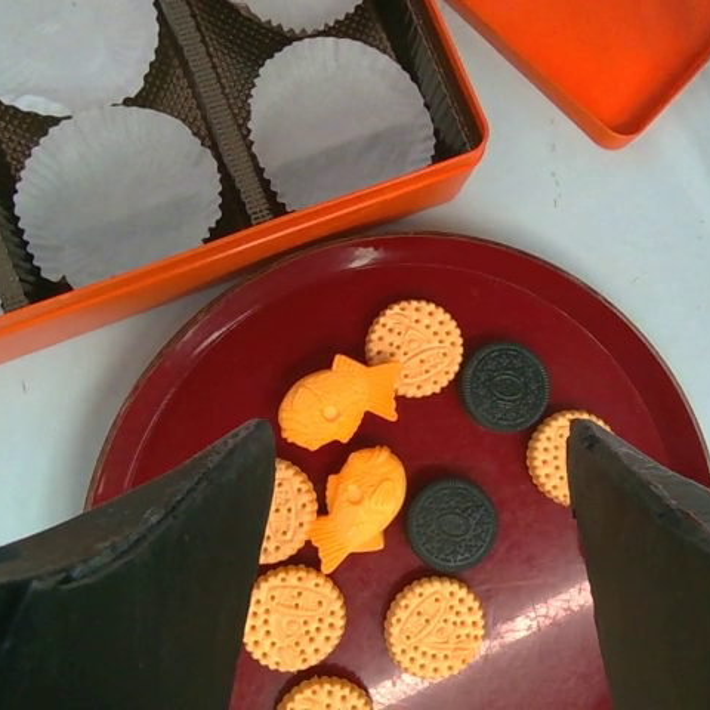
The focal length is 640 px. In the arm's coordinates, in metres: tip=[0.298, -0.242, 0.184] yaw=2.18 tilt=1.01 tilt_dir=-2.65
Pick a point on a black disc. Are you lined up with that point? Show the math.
Black disc: pixel (451, 516)
Spot straight below the gripper: (362, 432)
Error right in the image ~ 0.043 m
Error up in the image ~ -0.041 m
Image right, in the arm's axes = (cos(yaw), sin(yaw)) = (cos(2.18), sin(2.18)) = (-0.572, 0.820)
Image up, in the arm's axes = (-sin(yaw), cos(yaw)) = (-0.820, -0.572)
Move = error right * image right + error up * image up = 0.043 * (-0.572, 0.820) + (-0.041) * (-0.820, -0.572) = (0.009, 0.059) m
Goal = tip + move = (0.298, -0.242) + (0.009, 0.059) = (0.307, -0.183) m
Distance to move = sqrt(0.009**2 + 0.059**2) = 0.060 m
Lined up (within 0.02 m)? 0.060 >= 0.02, so no
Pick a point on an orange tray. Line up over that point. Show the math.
Orange tray: pixel (613, 55)
Spot straight below the gripper: (362, 432)
Error right in the image ~ 0.141 m
Error up in the image ~ 0.213 m
Image right, in the arm's axes = (cos(yaw), sin(yaw)) = (cos(2.18), sin(2.18)) = (-0.572, 0.820)
Image up, in the arm's axes = (-sin(yaw), cos(yaw)) = (-0.820, -0.572)
Move = error right * image right + error up * image up = 0.141 * (-0.572, 0.820) + 0.213 * (-0.820, -0.572) = (-0.255, -0.006) m
Goal = tip + move = (0.298, -0.242) + (-0.255, -0.006) = (0.043, -0.248) m
Distance to move = sqrt((-0.255)**2 + (-0.006)**2) = 0.255 m
Already lined up (within 0.02 m)? 0.255 >= 0.02, so no
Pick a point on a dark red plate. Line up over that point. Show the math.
Dark red plate: pixel (295, 317)
Spot straight below the gripper: (362, 432)
Error right in the image ~ -0.033 m
Error up in the image ~ 0.056 m
Image right, in the arm's axes = (cos(yaw), sin(yaw)) = (cos(2.18), sin(2.18)) = (-0.572, 0.820)
Image up, in the arm's axes = (-sin(yaw), cos(yaw)) = (-0.820, -0.572)
Move = error right * image right + error up * image up = -0.033 * (-0.572, 0.820) + 0.056 * (-0.820, -0.572) = (-0.027, -0.059) m
Goal = tip + move = (0.298, -0.242) + (-0.027, -0.059) = (0.271, -0.301) m
Distance to move = sqrt((-0.027)**2 + (-0.059)**2) = 0.065 m
Already lined up (within 0.02 m)? 0.065 >= 0.02, so no
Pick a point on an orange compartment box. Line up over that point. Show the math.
Orange compartment box: pixel (259, 230)
Spot straight below the gripper: (362, 432)
Error right in the image ~ -0.047 m
Error up in the image ~ 0.083 m
Image right, in the arm's axes = (cos(yaw), sin(yaw)) = (cos(2.18), sin(2.18)) = (-0.572, 0.820)
Image up, in the arm's axes = (-sin(yaw), cos(yaw)) = (-0.820, -0.572)
Move = error right * image right + error up * image up = -0.047 * (-0.572, 0.820) + 0.083 * (-0.820, -0.572) = (-0.041, -0.086) m
Goal = tip + move = (0.298, -0.242) + (-0.041, -0.086) = (0.257, -0.328) m
Distance to move = sqrt((-0.041)**2 + (-0.086)**2) = 0.095 m
Already lined up (within 0.02 m)? 0.095 >= 0.02, so no
